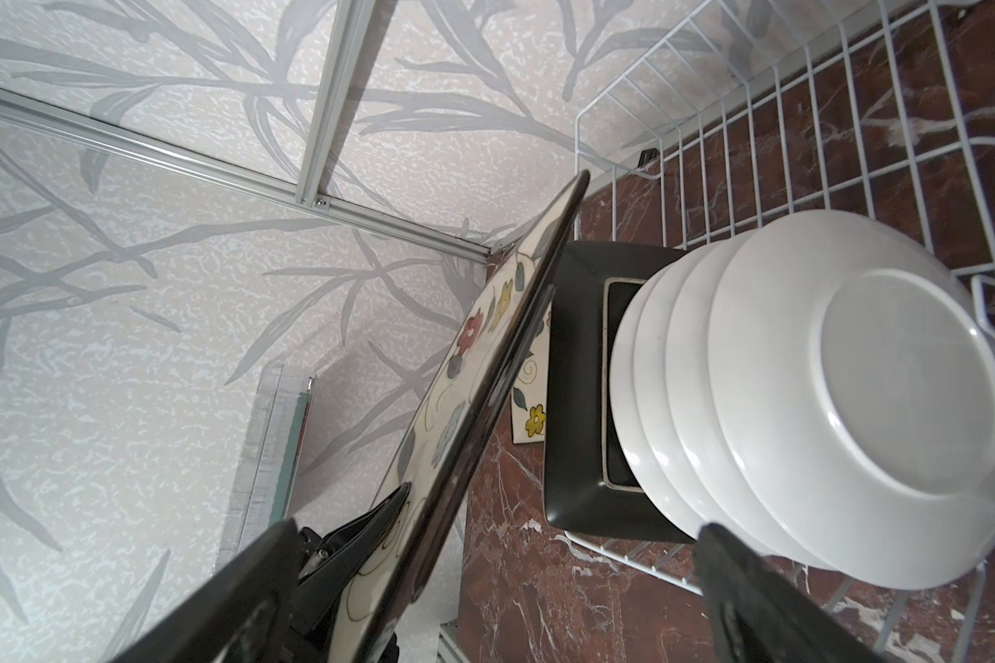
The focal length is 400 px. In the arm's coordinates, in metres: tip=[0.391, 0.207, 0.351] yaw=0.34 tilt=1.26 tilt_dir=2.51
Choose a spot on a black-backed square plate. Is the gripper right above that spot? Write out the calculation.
Black-backed square plate: pixel (577, 396)
Spot straight below the gripper: (880, 520)
Gap right in the picture ≈ -0.119 m
Gap up in the picture ≈ 0.073 m
Picture right, in the arm's axes = (cos(yaw), sin(yaw)) = (cos(0.34), sin(0.34)) = (0.943, 0.333)
Picture up, in the arm's axes = (-sin(yaw), cos(yaw)) = (-0.333, 0.943)
Move = gap right × picture right + gap up × picture up = -0.119 × (0.943, 0.333) + 0.073 × (-0.333, 0.943) = (-0.137, 0.029) m
New position = tip + move = (0.391, 0.207) + (-0.137, 0.029) = (0.254, 0.236) m
Distance to move = √((-0.137)² + 0.029²) = 0.140 m
Lined up (within 0.02 m)? 0.140 ≥ 0.02, so no
